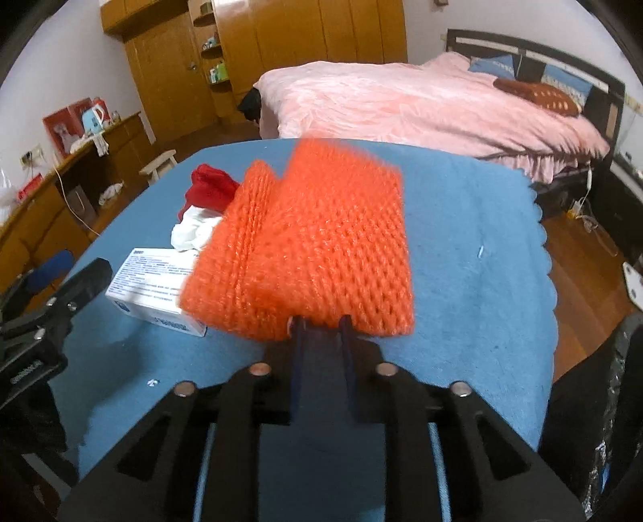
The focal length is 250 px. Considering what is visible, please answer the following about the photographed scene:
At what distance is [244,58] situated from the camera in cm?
190.4

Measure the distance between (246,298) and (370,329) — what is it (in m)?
0.067

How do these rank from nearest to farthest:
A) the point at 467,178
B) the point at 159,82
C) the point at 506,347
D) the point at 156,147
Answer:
the point at 506,347 < the point at 467,178 < the point at 159,82 < the point at 156,147

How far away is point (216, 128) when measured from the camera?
2578mm

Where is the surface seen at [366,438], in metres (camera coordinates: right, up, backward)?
(0.023, -0.090, -0.102)

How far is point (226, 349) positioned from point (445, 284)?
15.3cm

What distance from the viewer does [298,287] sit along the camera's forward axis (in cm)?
11.8

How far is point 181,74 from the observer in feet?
6.769

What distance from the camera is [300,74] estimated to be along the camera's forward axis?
951mm

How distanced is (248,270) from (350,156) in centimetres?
12.9

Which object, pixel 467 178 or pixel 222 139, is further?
pixel 222 139

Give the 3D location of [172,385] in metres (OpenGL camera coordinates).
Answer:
(-0.101, -0.082, -0.128)

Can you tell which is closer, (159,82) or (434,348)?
(434,348)

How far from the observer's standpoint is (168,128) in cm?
253.3

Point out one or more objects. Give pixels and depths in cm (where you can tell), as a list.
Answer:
- blue table (474, 256): 16.8 cm
- black bag (603, 422)
- orange foam net (314, 244)

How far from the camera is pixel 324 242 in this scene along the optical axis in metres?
0.134

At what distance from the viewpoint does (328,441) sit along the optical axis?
10.3 centimetres

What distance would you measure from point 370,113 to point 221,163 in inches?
12.91
